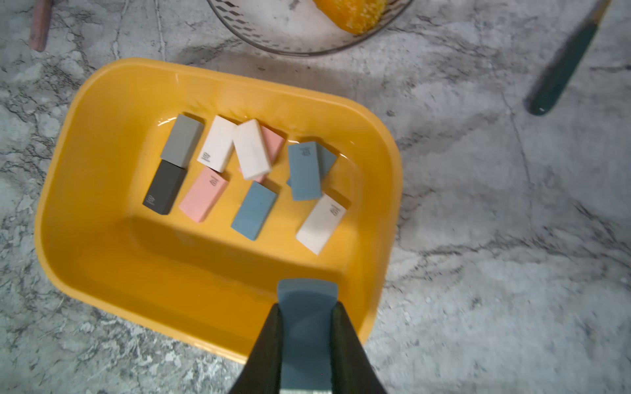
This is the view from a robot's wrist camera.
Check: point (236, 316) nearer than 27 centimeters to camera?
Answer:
yep
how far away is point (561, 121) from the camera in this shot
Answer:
18.7 centimeters
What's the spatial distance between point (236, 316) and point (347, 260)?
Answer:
9.7 centimeters
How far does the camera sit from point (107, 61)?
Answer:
24.9 centimeters
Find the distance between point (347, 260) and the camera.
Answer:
19.1 centimeters
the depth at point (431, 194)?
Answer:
19.4 centimeters
